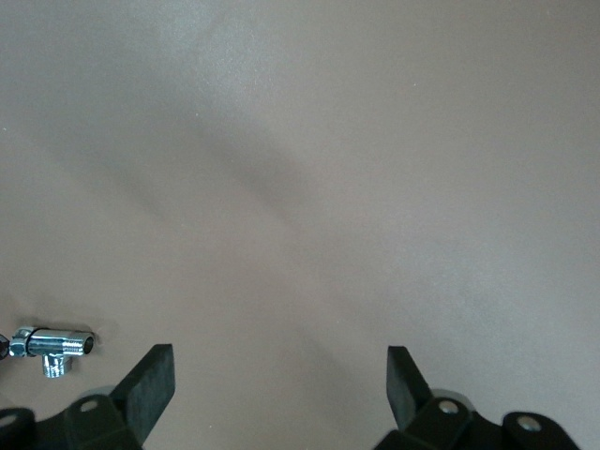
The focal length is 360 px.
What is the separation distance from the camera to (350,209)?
28.1cm

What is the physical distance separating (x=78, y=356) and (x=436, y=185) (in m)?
0.333

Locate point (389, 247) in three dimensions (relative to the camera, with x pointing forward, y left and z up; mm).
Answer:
(285, -68, -14)

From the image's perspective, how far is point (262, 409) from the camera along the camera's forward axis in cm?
31.5

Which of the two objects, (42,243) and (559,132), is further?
(42,243)

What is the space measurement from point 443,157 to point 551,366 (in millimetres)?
197

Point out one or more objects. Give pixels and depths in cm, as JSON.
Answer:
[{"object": "small chrome fitting", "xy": [52, 342], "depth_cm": 29.3}]

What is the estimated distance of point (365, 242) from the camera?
28.5 centimetres

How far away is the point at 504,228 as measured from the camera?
0.279 meters

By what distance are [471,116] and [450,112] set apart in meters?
0.016

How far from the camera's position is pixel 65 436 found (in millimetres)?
97

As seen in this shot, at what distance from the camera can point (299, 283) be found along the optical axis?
293mm

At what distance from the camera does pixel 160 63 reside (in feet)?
0.878

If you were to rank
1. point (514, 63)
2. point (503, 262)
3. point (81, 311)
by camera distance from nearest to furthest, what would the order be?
point (514, 63)
point (503, 262)
point (81, 311)

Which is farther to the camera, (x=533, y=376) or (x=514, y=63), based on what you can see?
(x=533, y=376)

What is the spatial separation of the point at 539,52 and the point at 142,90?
290 millimetres

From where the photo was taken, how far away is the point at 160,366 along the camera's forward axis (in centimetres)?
13.9

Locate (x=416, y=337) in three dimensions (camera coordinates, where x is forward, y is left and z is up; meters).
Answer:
(0.298, -0.093, -0.090)
